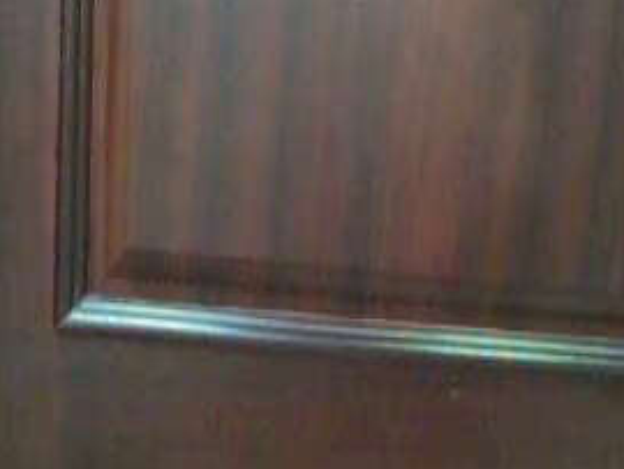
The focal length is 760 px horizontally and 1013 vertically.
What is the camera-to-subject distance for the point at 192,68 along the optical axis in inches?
20.46

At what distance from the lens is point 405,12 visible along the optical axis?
1.677ft

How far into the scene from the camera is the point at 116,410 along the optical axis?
1.738ft

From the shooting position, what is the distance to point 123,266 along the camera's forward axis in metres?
0.527

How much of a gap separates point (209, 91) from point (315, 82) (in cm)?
7.2

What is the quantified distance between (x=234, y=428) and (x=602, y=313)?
267 millimetres

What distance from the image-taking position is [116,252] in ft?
1.728

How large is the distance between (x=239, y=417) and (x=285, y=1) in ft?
0.713

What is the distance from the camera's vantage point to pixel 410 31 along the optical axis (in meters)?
0.511

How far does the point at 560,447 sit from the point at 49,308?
36.6cm

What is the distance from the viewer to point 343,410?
522 millimetres

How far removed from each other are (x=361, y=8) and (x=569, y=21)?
0.469 ft

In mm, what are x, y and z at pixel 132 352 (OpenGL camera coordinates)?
(-123, -62, -528)

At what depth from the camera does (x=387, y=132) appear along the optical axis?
1.689ft

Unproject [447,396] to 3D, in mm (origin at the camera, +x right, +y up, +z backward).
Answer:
(96, -86, -518)

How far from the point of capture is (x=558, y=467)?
0.515 meters

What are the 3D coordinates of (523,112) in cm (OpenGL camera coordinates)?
(14.7, 6.4, -50.9)

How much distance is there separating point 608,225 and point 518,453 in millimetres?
137
